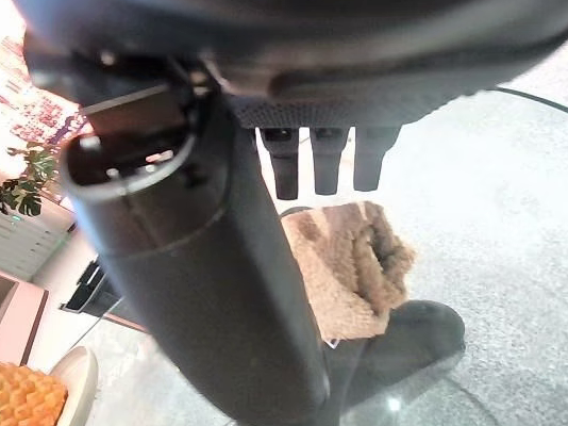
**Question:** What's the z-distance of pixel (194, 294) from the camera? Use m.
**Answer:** 0.070 metres

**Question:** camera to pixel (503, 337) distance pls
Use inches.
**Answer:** 17.3 inches

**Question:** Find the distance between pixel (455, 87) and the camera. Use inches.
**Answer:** 2.4 inches

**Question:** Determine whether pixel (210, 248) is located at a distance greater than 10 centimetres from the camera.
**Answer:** No

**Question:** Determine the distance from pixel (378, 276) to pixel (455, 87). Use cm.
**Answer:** 15.6 centimetres

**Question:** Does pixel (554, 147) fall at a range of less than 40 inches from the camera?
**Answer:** Yes

